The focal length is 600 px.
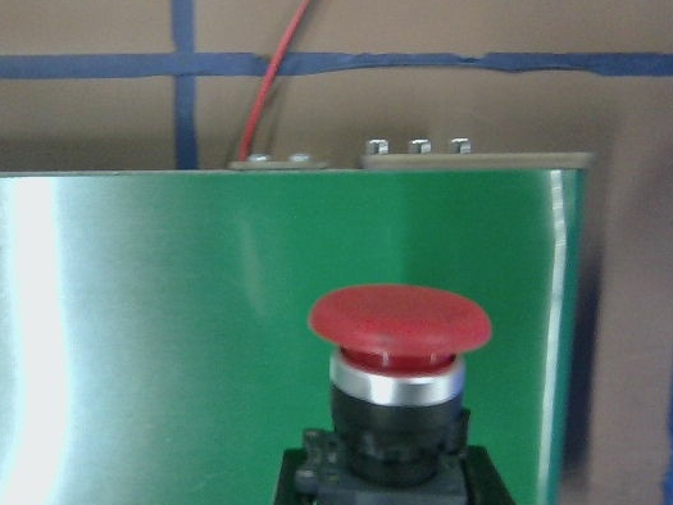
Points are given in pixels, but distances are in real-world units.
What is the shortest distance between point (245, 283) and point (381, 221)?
0.05 metres

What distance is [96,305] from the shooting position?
0.694 feet

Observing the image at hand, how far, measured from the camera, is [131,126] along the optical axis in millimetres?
271

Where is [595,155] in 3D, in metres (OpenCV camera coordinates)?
(0.119, -0.045, 0.275)

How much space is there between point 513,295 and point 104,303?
0.478 ft

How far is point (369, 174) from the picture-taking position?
20.5 centimetres

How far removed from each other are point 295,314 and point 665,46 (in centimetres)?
20.6

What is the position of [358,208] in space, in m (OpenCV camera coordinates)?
(0.008, -0.015, 0.207)

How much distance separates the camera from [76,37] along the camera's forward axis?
26.5 cm

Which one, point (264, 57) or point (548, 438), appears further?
point (264, 57)

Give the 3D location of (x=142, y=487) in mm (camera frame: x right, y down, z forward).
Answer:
(-73, 89, 223)

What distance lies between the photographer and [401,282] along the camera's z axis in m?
0.21

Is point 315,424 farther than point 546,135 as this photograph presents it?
No

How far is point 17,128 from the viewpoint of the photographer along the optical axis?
0.27 m

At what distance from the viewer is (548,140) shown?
0.898ft

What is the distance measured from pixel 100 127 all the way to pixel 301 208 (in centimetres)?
12.1

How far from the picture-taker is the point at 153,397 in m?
0.22

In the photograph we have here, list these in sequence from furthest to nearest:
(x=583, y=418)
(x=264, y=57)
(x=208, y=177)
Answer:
(x=583, y=418) > (x=264, y=57) > (x=208, y=177)

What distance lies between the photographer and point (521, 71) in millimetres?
269

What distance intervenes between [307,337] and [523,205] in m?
0.09

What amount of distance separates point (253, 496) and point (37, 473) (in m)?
0.08

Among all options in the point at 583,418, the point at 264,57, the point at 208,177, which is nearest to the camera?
the point at 208,177

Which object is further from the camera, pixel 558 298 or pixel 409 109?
pixel 409 109
